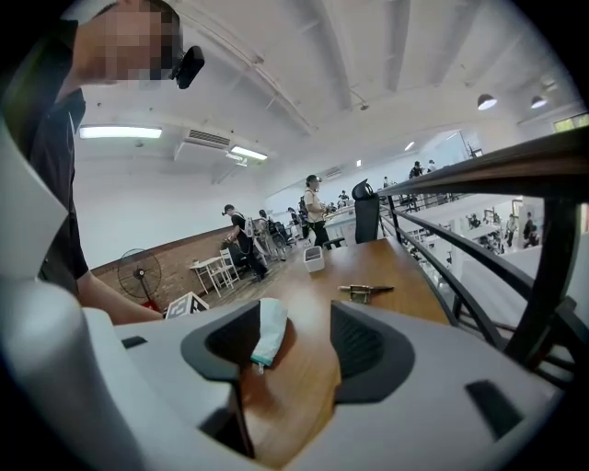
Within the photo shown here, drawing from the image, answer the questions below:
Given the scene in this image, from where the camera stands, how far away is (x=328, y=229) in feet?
7.121

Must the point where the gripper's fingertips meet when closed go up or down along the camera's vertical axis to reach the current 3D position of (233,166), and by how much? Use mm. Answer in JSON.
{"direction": "up", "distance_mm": 1784}

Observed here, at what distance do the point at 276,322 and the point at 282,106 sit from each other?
11.322 ft

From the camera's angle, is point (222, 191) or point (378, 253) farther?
point (222, 191)

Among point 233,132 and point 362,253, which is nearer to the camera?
point 362,253

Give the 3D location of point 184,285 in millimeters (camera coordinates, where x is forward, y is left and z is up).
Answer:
(2435, 2406, -1170)

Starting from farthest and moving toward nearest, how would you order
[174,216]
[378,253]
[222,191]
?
[222,191] → [174,216] → [378,253]

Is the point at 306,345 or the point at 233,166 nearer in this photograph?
the point at 306,345

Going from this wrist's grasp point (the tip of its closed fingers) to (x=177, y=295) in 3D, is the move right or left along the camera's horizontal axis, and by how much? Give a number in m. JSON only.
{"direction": "left", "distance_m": 2.471}

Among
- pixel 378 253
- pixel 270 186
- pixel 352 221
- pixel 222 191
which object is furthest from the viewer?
pixel 270 186

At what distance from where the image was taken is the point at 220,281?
3097 mm

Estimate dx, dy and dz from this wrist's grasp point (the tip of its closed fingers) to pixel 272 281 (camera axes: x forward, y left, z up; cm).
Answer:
(241.0, 40.8, -89.3)

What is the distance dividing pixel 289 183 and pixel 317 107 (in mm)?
2449

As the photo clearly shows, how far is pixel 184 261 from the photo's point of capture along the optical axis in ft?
8.433

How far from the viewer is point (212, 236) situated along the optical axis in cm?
327.7

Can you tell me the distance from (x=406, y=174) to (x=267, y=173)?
5.084 metres

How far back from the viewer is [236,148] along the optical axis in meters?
2.495

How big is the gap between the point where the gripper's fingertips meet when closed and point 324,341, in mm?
259

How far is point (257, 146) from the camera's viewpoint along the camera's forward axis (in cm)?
339.4

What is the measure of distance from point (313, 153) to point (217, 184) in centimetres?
303.2

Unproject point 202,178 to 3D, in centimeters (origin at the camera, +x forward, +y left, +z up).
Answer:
(323.8, 251.1, 145.9)

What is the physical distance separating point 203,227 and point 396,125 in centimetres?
581.7

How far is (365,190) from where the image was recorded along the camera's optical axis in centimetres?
104.8

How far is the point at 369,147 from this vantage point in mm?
3275

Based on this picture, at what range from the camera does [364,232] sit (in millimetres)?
1213

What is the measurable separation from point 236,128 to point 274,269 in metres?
3.399

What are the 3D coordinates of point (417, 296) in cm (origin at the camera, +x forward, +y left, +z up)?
(26.3, -31.2, -16.4)
